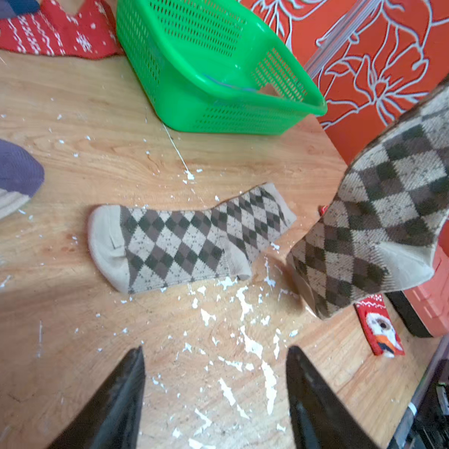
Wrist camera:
<question>How much does the wrist need to advance for the fingertips to be even with the argyle sock located at (151, 248) (inches)?</question>
<answer>5 in ahead.</answer>
<question>teleop check: sideways distance from claw to the argyle sock located at (151, 248) (inches)?</question>
<answer>From here, 2 in to the left.</answer>
